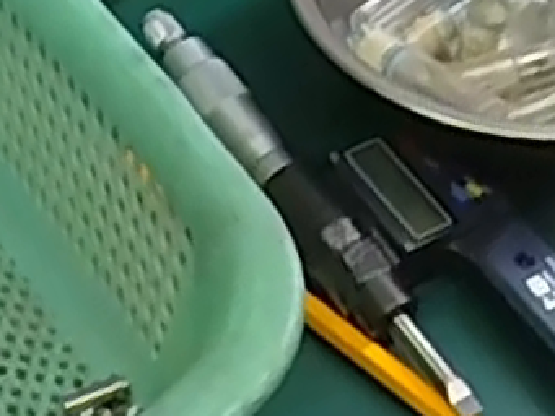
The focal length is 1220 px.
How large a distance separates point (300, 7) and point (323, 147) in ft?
0.127

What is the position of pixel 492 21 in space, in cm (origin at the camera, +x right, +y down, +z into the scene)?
(6.5, -5.6, 36.6)

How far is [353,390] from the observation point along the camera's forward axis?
31.1cm

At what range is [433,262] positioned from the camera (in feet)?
1.073

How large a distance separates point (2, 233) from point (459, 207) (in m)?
0.122

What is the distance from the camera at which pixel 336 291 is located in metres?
0.312

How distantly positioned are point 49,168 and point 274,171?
6.1cm

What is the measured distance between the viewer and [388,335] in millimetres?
309

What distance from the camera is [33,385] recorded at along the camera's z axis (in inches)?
11.78

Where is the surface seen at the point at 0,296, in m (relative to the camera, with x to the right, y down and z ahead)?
(-0.071, 0.023, 0.312)

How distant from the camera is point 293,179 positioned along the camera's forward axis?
32.9 centimetres

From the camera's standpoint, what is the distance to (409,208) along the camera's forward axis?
0.322 metres

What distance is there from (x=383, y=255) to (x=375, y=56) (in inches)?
2.58

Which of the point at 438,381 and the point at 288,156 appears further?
the point at 288,156

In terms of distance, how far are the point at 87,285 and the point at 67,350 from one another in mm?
18

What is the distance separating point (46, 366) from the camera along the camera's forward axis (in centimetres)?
30.3

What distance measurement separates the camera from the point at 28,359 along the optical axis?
303 millimetres

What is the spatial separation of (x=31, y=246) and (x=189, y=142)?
81mm

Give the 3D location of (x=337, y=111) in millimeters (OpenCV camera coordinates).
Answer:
(17, -27, 343)
